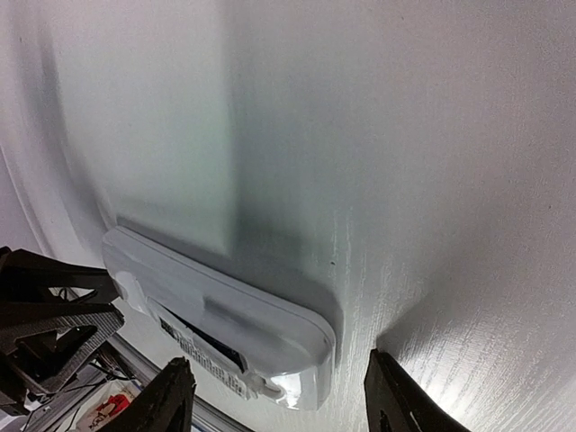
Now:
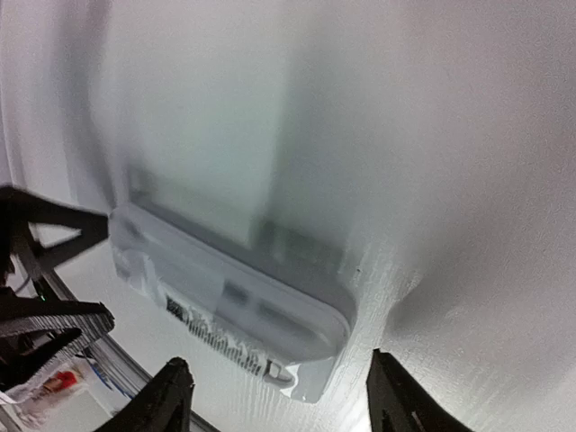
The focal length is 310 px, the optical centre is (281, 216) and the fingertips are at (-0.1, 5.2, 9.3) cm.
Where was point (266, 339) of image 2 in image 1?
[246, 352]
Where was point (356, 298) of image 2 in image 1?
[337, 293]
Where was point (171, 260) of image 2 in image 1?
[153, 278]
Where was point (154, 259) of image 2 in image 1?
[139, 279]
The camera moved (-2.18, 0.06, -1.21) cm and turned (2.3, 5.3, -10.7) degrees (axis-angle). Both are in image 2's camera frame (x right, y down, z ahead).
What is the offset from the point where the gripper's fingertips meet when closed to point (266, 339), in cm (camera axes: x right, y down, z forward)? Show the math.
In image 1: (246, 352)
Lens distortion: small
Corrected for the turn = (246, 352) rotated by (-2.3, -5.3, 10.7) degrees = (189, 358)
Disparity in x = 189 - 266 = -77 px
Pixels from centre = 189 - 281 = -92 px
Depth = (focal length × move right - pixels from centre × move ahead) / disparity = (310 × (-2.18) - (-92) × (-1.21)) / (-77) = (-675.8 - 111.32) / (-77) = -787.12 / (-77) = 10.2 cm
Right of the camera ≈ -0.5 cm
Down from the camera ≈ 4.3 cm
From the fingertips = (right, down, depth) - fingertips = (-0.5, 4.3, 10.2) - (-0.1, 5.2, 9.3) = (-0.4, -0.9, 0.9) cm
Between the fingers? maybe
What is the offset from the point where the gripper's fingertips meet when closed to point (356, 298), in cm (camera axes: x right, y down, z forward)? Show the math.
In image 1: (337, 293)
Lens distortion: small
Corrected for the turn = (337, 293) rotated by (-2.3, -5.3, 10.7) degrees = (292, 312)
Disparity in x = 292 - 356 = -64 px
Pixels from centre = 292 - 281 = 11 px
Depth = (focal length × move right - pixels from centre × move ahead) / disparity = (310 × (-2.18) - 11 × (-1.21)) / (-64) = (-675.8 - (-13.31)) / (-64) = -662.49 / (-64) = 10.4 cm
Right of the camera ≈ 2.6 cm
Down from the camera ≈ 2.9 cm
From the fingertips = (right, down, depth) - fingertips = (2.6, 2.9, 10.4) - (-0.1, 5.2, 9.3) = (2.7, -2.3, 1.1) cm
Between the fingers? no
